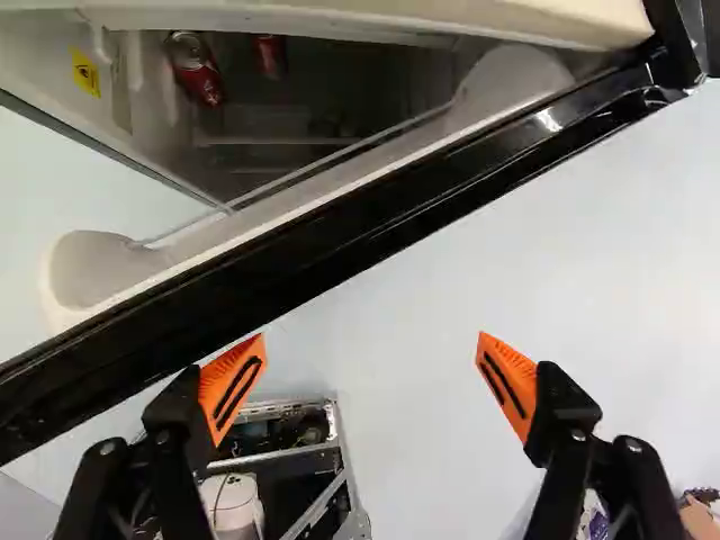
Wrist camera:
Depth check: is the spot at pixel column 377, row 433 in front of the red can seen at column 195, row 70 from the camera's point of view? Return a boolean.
false
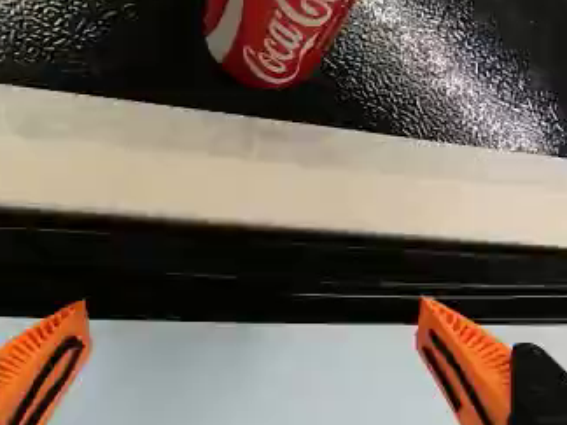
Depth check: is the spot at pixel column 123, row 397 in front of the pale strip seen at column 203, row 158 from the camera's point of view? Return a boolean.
false
